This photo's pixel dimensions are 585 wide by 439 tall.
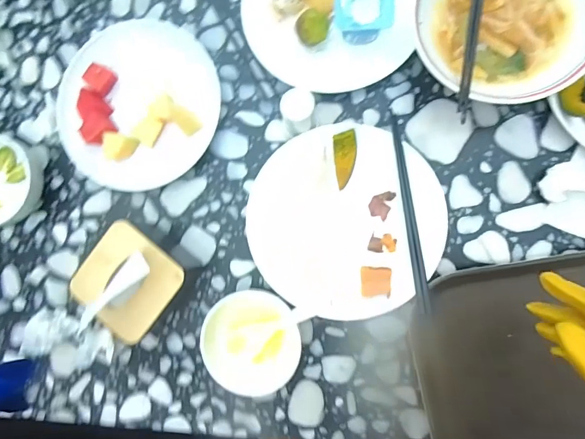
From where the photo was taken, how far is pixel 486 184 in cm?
49.6

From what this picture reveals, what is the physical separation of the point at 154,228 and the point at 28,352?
241mm

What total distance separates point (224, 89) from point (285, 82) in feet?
0.268

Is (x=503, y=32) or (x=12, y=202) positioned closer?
(x=503, y=32)

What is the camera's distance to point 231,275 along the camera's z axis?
515 mm

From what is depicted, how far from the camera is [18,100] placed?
53.6cm

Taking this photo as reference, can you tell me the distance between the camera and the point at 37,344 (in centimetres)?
51.2

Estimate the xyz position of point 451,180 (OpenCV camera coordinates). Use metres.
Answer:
(0.189, -0.048, 0.501)

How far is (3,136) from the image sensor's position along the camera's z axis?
20.06 inches

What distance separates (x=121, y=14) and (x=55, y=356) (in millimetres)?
482

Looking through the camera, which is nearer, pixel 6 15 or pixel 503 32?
pixel 503 32

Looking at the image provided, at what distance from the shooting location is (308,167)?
1.610ft

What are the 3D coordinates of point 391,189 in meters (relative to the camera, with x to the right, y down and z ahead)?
(0.116, -0.037, 0.490)

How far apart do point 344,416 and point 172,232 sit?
1.026 feet

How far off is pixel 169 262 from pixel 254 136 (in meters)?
0.197

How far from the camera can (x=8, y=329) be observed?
1.743ft

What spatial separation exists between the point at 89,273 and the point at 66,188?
0.168m

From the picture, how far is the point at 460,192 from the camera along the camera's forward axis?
49.9cm

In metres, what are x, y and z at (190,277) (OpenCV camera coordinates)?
(-0.136, 0.076, 0.519)

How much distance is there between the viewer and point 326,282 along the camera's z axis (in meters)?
0.489
